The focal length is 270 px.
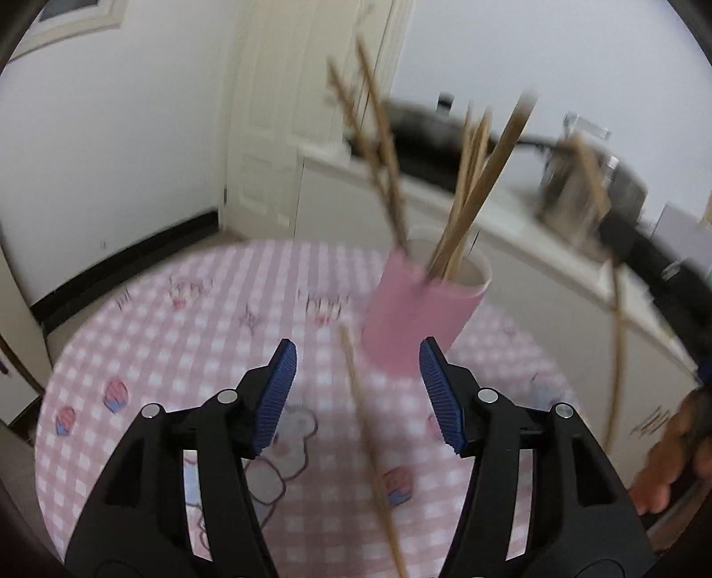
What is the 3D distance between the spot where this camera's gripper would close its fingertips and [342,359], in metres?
0.113

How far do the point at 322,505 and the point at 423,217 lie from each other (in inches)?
17.39

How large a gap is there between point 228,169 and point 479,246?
56.91 inches

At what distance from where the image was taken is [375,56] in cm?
75.6

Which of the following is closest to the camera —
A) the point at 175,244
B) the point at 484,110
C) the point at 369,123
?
the point at 484,110

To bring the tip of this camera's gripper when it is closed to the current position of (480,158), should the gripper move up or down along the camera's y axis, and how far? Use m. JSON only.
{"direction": "up", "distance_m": 0.134}

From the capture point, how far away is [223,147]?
1.302 metres

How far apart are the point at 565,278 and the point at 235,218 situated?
5.348ft

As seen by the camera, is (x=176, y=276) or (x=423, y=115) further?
(x=423, y=115)

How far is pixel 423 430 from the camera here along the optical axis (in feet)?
0.631

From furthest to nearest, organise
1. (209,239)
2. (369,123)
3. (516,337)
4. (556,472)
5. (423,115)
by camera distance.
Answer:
(209,239) → (369,123) → (423,115) → (516,337) → (556,472)

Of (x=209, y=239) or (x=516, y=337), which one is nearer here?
(x=516, y=337)

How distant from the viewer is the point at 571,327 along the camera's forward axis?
0.395 m

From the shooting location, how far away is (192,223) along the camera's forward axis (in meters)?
1.428

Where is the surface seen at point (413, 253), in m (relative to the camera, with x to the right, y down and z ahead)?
(0.047, -0.018, 0.230)

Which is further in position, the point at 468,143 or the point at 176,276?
the point at 176,276

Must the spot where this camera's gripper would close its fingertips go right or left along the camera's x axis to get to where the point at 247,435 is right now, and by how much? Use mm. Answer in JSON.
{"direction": "left", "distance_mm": 31}

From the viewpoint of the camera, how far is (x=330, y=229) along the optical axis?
576 mm

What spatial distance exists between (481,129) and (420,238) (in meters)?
0.118

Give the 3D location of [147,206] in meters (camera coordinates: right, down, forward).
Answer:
(-1.116, -0.361, 1.108)

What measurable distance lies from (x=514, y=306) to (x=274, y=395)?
480mm

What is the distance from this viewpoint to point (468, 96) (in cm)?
69.8

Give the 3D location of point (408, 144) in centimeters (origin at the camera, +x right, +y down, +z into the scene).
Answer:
(11.3, -29.5, 56.7)

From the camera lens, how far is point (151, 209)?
1139mm

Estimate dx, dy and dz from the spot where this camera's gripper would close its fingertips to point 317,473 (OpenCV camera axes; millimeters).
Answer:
(-28, 100, 20)

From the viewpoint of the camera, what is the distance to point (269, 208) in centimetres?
135.0

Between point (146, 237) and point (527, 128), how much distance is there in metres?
1.799
